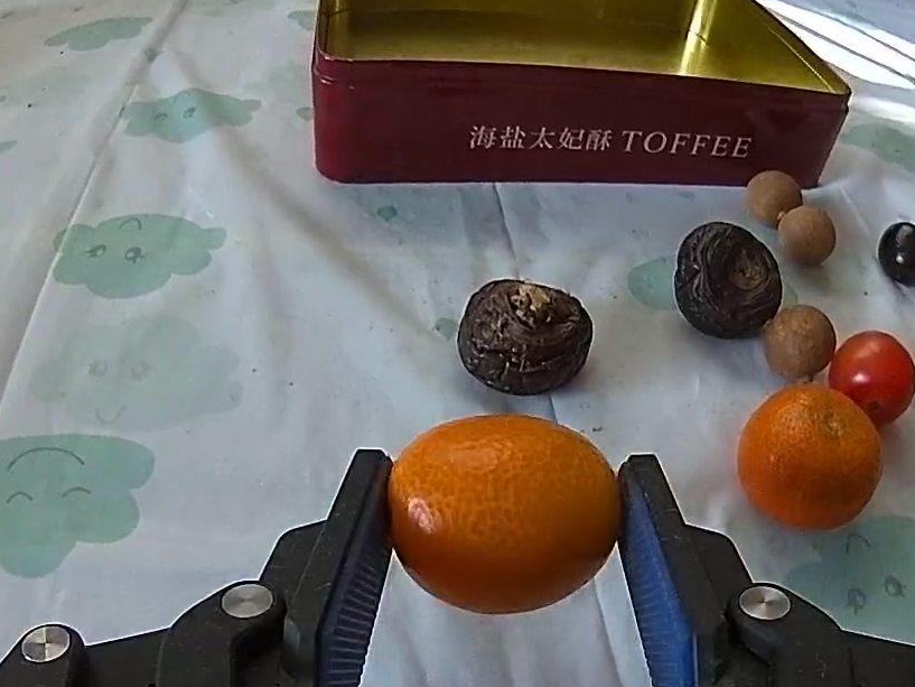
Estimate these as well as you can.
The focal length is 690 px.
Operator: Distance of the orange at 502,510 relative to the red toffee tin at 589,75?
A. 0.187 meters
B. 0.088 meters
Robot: A
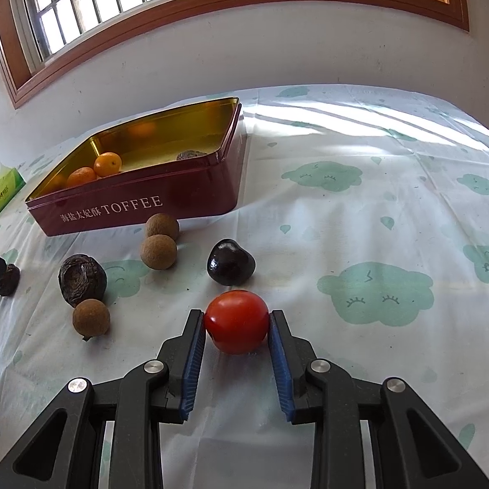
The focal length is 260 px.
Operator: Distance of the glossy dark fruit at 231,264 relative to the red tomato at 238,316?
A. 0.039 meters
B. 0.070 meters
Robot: A
